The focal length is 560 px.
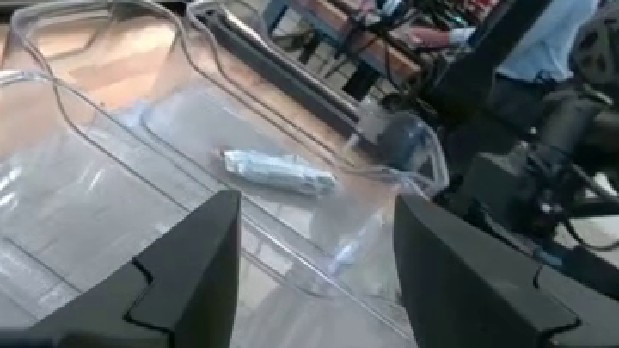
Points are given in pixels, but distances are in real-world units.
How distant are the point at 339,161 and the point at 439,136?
158mm

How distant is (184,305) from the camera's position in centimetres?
6.5

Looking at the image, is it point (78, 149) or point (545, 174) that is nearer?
point (78, 149)

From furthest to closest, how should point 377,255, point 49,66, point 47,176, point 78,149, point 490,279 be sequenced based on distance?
1. point 377,255
2. point 49,66
3. point 78,149
4. point 47,176
5. point 490,279

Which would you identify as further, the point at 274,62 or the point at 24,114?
the point at 274,62

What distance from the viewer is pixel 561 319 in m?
0.065

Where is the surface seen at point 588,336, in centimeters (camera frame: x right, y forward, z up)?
(2.9, 6.1, -1.7)

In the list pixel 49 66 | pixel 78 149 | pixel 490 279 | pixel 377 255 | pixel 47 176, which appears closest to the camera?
pixel 490 279

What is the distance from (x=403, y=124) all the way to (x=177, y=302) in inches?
26.76

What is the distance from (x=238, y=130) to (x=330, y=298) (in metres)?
0.213

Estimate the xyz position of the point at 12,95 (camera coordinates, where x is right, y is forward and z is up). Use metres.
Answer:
(-0.208, 0.374, 0.055)

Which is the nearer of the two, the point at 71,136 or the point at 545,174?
the point at 71,136

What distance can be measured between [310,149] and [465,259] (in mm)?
552

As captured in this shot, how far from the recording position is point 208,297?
75mm

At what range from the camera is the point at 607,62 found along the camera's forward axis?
447 millimetres

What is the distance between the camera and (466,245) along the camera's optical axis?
0.276 feet

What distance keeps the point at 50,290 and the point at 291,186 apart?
10.46 inches

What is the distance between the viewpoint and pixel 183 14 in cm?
76.8

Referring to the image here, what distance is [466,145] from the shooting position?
2.321 feet

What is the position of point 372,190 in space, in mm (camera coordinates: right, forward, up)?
(69, 636, -17)

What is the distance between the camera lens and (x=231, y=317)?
0.095 metres

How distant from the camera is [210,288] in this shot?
76 millimetres
